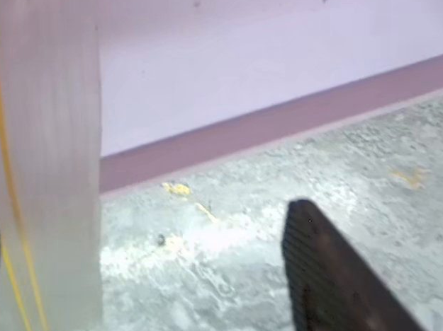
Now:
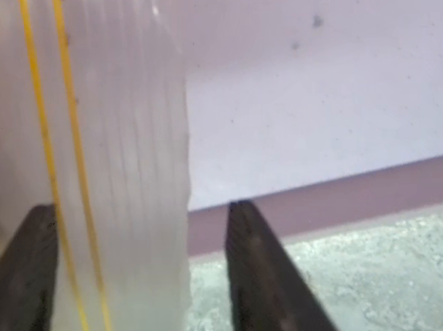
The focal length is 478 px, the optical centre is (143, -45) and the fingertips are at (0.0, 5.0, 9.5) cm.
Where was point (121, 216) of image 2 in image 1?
[38, 157]
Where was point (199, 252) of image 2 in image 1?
[110, 189]
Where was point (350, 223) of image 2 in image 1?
[241, 151]
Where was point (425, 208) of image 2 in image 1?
[301, 136]
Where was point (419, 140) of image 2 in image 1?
[299, 80]
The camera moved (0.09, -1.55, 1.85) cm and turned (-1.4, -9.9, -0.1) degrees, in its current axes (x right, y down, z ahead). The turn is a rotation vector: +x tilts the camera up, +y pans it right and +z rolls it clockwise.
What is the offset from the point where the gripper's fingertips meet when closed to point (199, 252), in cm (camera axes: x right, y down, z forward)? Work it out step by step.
Same point in image 1: (110, 189)
Lens distortion: small
With the camera's turn undone = (110, 189) rotated by (1.4, 9.9, 0.1) degrees = (192, 175)
Disparity in y = 175 - 252 = -77 px
Pixels from centre = 175 - (-45) = 220 px
Depth = (focal length * move down - pixels from centre * move ahead) / disparity = (478 * (-1.55) - 220 * 1.85) / (-77) = (-740.9 - 407) / (-77) = -1147.9 / (-77) = 14.9 cm
Right of the camera ~ 1.8 cm
Down from the camera ~ 8.7 cm
From the fingertips = (right, down, depth) - fingertips = (1.8, 8.7, 14.9) - (0.0, 5.0, 9.5) = (1.8, 3.7, 5.4) cm
Between the fingers? no
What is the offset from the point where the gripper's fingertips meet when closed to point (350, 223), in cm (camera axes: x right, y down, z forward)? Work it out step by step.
Same point in image 1: (241, 151)
Lens distortion: small
With the camera's turn undone = (241, 151) rotated by (1.4, 9.9, 0.1) degrees = (329, 148)
Disparity in y = 148 - 223 = -75 px
Pixels from centre = 148 - (-45) = 193 px
Depth = (focal length * move down - pixels from centre * move ahead) / disparity = (478 * (-1.55) - 193 * 1.85) / (-75) = (-740.9 - 357.05) / (-75) = -1097.95 / (-75) = 14.6 cm
Right of the camera ~ 6.4 cm
Down from the camera ~ 7.6 cm
From the fingertips = (right, down, depth) - fingertips = (6.4, 7.6, 14.6) - (0.0, 5.0, 9.5) = (6.4, 2.6, 5.1) cm
Between the fingers? no
